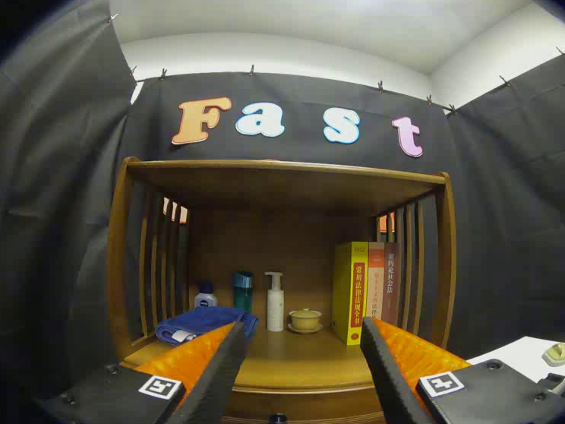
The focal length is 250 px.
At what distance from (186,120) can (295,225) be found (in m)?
0.884

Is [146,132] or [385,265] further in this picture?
[146,132]

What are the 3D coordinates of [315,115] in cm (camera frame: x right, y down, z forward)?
(15.7, -57.0, 117.5)

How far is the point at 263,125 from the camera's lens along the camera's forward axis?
44.41 inches

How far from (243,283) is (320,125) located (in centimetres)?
92.6

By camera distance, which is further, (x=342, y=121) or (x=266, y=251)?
(x=342, y=121)

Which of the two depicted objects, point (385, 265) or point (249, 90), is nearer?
point (385, 265)

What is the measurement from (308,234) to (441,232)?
416 millimetres

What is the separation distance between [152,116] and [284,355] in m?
1.359

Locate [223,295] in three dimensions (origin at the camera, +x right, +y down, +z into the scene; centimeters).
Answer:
(-17.8, 27.8, 67.9)

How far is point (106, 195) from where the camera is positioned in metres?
0.952

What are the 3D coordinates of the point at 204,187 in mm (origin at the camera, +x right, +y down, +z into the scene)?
(-164, -60, 503)

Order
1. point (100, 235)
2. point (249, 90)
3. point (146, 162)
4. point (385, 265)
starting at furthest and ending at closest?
point (249, 90)
point (100, 235)
point (385, 265)
point (146, 162)

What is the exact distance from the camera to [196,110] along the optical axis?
114.4 cm

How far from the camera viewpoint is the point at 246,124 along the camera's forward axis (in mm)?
1126

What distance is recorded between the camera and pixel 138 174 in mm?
417

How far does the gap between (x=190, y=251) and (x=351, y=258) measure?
46.0 cm

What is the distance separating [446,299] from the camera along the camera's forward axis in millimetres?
320

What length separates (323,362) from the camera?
0.415 metres

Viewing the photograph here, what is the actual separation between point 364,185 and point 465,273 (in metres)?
1.149

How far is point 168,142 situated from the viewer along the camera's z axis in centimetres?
109.3

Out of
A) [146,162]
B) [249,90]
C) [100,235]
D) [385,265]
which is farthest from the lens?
[249,90]

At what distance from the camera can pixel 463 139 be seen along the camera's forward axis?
124.9 cm
